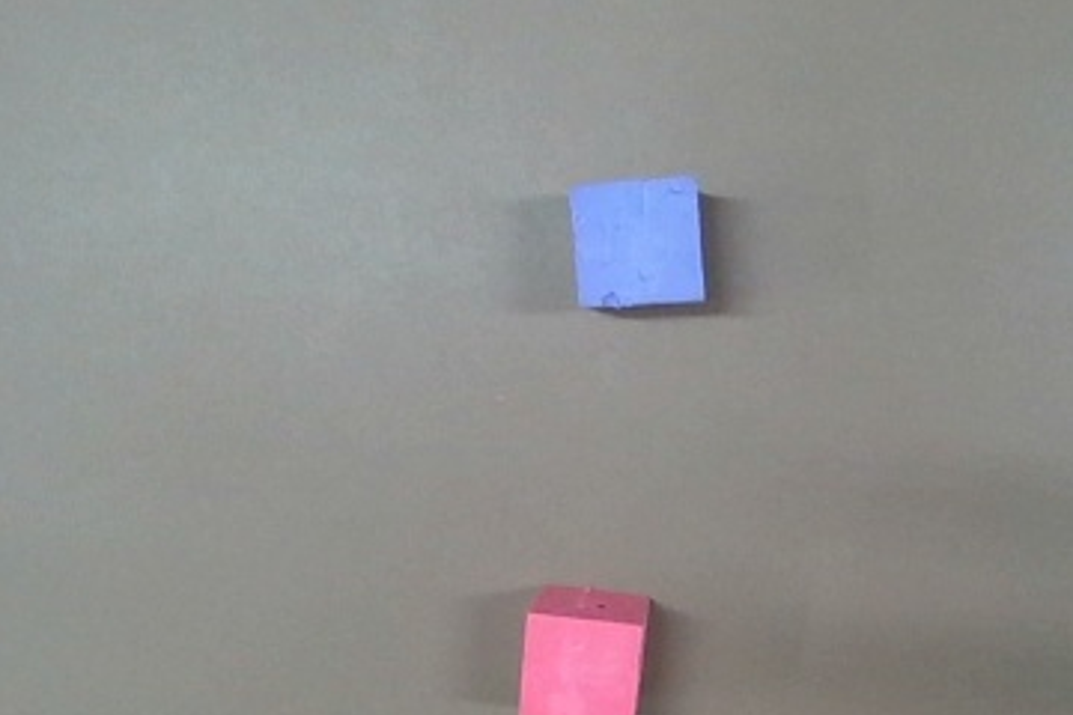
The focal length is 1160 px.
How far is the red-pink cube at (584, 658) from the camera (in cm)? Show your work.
Physical span ≈ 5.8 cm
Endpoints: (525, 651), (638, 665)
Span in pixels = √((638 − 525)² + (665 − 651)²) = 114 px
Depth = focal length × physical span ÷ span in pixels = 1160 × 5.8 ÷ 114 = 59.0 cm
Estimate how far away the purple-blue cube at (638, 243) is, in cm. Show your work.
Physical span ≈ 5.9 cm
Endpoints: (633, 179), (643, 304)
Span in pixels = √((643 − 633)² + (304 − 179)²) = 125 px
Depth = focal length × physical span ÷ span in pixels = 1160 × 5.9 ÷ 125 = 54.8 cm
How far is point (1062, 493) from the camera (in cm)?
63.0
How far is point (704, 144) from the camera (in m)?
0.60
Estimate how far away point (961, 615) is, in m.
0.64
